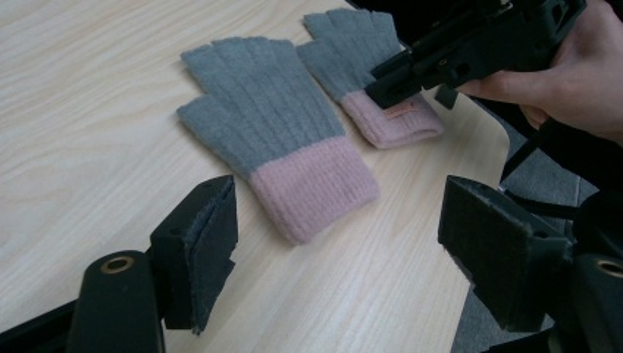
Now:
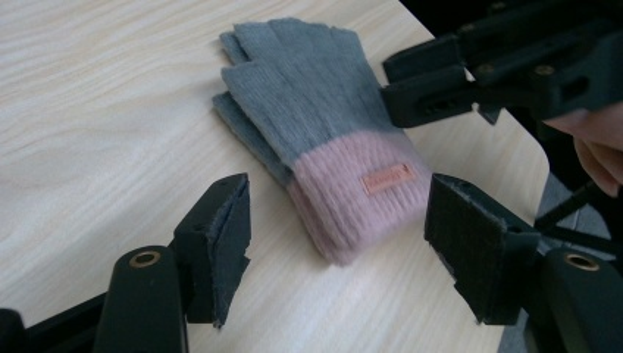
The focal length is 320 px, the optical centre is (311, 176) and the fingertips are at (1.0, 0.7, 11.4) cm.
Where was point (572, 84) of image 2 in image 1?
[459, 67]
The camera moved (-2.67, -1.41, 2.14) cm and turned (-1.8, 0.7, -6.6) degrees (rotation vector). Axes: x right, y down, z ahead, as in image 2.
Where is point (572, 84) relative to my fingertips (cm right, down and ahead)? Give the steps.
In image 1: (459, 67)
Lens distortion: small
With the camera's turn undone = (459, 67) rotated by (1.8, -0.7, 6.6) degrees = (468, 74)
Shift in x = 468 − 572 = -104 px
Pixels from centre = 468 − 311 = 157 px
Depth = (focal length × move right − pixels from centre × move ahead) / shift = (320 × (-2.67) − 157 × 2.14) / (-104) = (-854.4 − 335.98) / (-104) = -1190.38 / (-104) = 11.4 cm
Right of the camera = (x − centre x) × depth / focal length = (572 − 311) × 11.4 / 320 = 9.3 cm
Down from the camera = (y − centre y) × depth / focal length = (84 − 176) × 11.4 / 320 = -3.3 cm
Offset = (right, down, depth) − fingertips = (9.3, -3.3, 11.4) − (1.0, 0.7, 11.4) = (8.3, -4.0, 0.0) cm
Is that point where the fingertips would close? no
